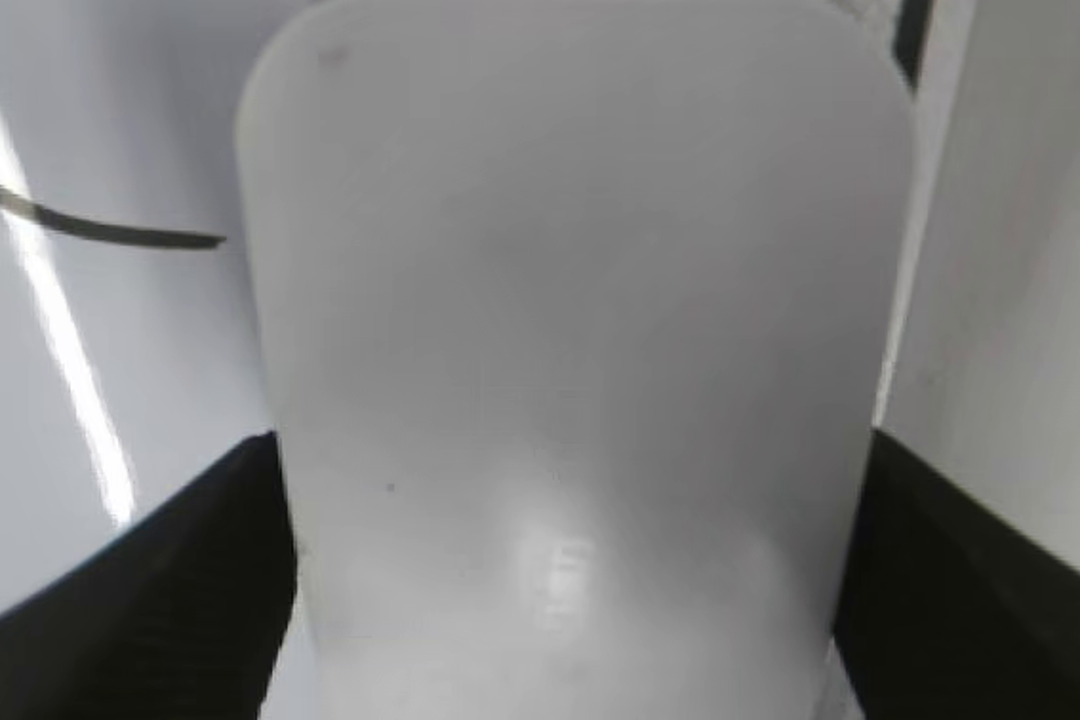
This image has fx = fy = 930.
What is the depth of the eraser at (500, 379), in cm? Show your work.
Real span: about 6.0 cm
Edges: (269, 379), (875, 379)
Span in pixels = 875 - 269 = 606 px
Distance = focal length * real span / span in pixels = 930 * 6.0 / 606 = 9.2 cm
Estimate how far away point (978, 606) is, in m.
0.08
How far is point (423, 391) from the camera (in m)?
0.09
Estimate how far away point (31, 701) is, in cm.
6.7
